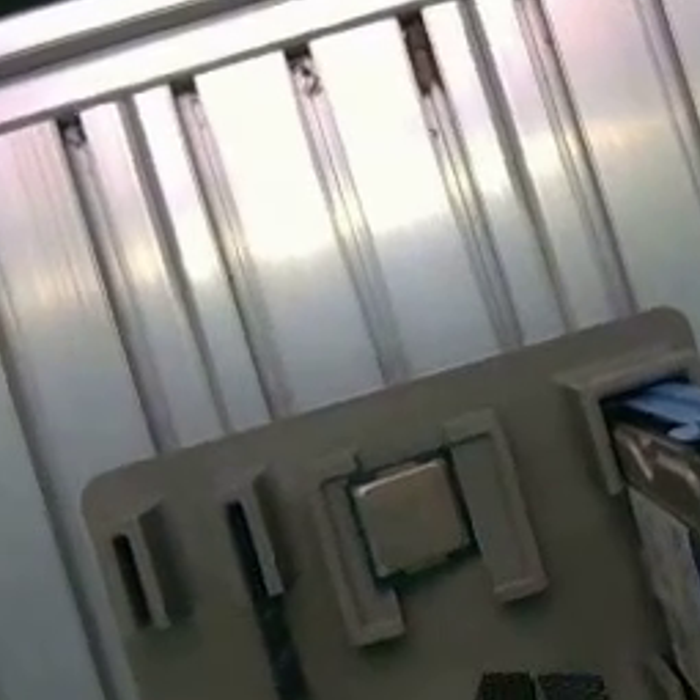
The z-distance from the camera to the processor chip is 34.8 cm.
The processor chip measures 3.2 cm across.
